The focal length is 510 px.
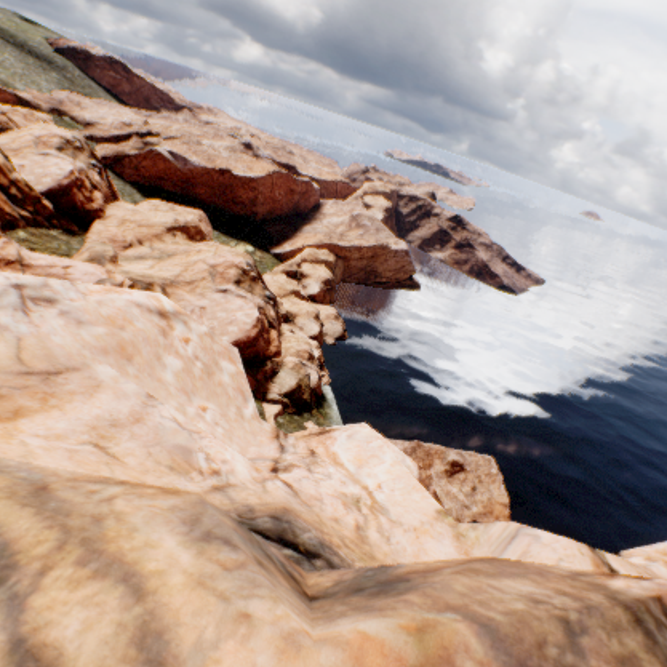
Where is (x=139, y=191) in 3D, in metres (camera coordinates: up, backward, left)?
(19.21, -71.09, 26.66)

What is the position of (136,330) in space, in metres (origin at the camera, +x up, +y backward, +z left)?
(0.04, -13.71, 5.33)

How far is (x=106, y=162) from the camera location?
234 feet

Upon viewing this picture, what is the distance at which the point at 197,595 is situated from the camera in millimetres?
4173

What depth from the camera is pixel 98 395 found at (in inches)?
408

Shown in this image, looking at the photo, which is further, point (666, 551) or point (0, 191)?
point (0, 191)

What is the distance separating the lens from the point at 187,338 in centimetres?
1549

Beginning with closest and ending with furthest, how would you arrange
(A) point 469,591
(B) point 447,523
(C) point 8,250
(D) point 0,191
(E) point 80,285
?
(A) point 469,591 → (B) point 447,523 → (E) point 80,285 → (C) point 8,250 → (D) point 0,191

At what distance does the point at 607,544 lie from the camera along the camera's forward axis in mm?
44549

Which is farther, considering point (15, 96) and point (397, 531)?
point (15, 96)

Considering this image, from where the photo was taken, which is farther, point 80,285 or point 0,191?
point 0,191

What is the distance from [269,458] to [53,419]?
243 inches

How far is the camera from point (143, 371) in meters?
12.8

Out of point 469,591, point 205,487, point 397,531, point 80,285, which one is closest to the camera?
point 469,591

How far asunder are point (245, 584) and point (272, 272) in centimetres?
6669

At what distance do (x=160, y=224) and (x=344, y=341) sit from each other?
25586mm

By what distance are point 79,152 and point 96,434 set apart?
5669cm

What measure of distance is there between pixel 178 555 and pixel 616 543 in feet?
168

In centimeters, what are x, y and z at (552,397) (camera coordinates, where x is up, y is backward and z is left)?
(-885, -6888, -2921)

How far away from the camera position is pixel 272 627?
13.0 feet

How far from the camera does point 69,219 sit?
51369 millimetres

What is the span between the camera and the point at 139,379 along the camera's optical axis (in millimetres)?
12488

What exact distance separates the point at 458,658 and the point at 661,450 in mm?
74130
